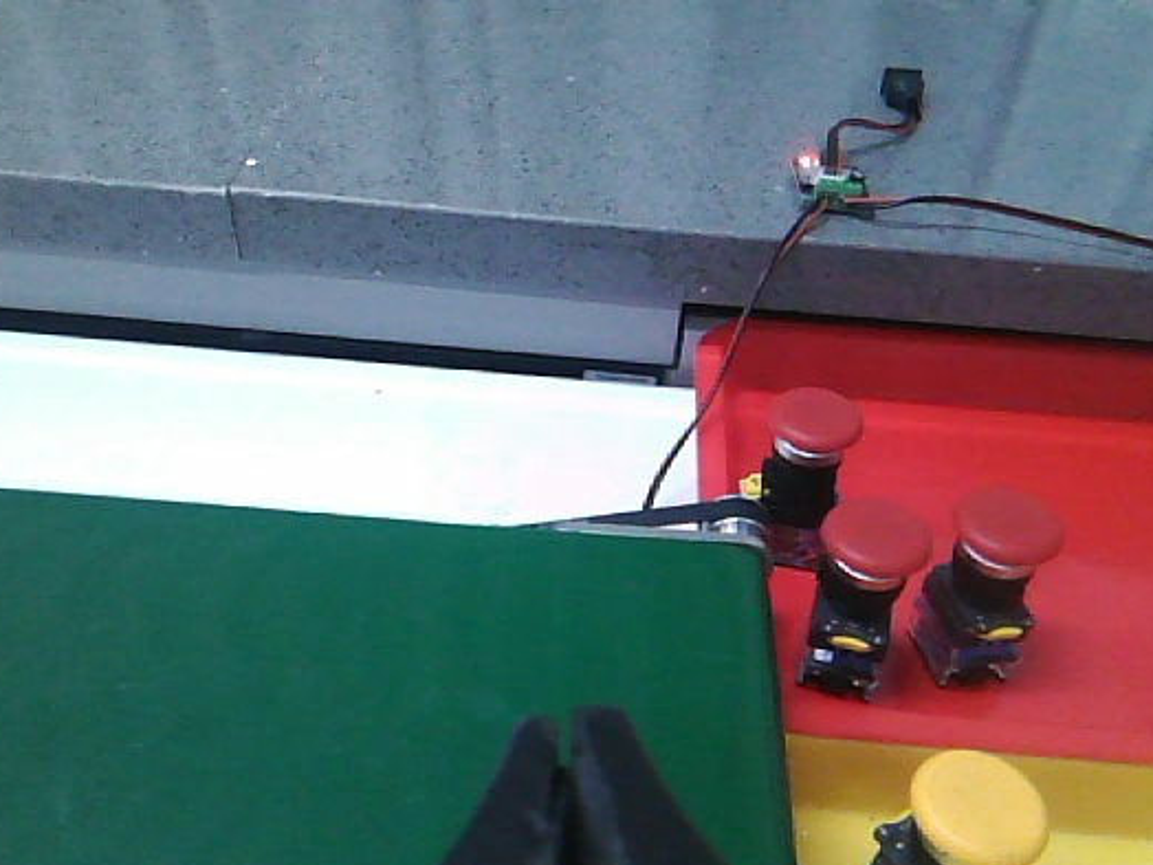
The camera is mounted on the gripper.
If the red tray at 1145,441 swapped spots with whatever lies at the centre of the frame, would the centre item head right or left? right
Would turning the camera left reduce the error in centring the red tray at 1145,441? no
